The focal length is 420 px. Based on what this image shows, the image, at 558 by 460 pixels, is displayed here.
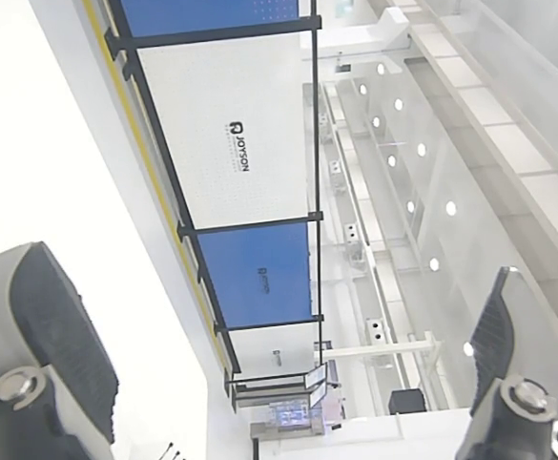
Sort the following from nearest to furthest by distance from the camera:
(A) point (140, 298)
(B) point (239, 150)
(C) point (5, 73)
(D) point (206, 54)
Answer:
(C) point (5, 73) < (A) point (140, 298) < (D) point (206, 54) < (B) point (239, 150)

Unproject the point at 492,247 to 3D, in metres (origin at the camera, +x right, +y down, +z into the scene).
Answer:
(2.399, 0.195, 4.786)

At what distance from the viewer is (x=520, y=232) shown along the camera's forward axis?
14.386 ft

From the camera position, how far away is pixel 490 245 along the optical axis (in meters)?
4.810

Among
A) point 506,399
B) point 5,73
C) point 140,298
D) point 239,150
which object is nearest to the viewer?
point 506,399

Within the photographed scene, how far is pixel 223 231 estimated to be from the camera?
2.242 metres

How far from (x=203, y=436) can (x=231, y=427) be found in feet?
6.714

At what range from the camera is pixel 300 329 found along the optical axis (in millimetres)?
2751

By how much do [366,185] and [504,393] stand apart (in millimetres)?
5937

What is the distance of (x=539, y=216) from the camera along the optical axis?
13.095ft

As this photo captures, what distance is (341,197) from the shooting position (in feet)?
18.944

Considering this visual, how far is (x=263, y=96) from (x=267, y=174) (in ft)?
1.236

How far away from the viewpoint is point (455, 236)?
5125 mm

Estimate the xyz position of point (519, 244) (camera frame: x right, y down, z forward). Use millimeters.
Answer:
(2459, 148, 4366)

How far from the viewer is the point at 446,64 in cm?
469.5

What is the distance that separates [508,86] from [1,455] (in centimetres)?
520.9

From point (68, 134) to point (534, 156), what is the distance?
466.6 centimetres

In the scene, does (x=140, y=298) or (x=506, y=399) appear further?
(x=140, y=298)

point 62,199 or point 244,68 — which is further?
point 244,68

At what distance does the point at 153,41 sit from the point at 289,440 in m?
2.930

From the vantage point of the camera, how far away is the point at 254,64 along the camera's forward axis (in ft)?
5.117

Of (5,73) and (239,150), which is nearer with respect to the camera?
(5,73)

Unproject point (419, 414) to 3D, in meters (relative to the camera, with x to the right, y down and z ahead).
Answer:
(1.106, 1.453, 3.364)
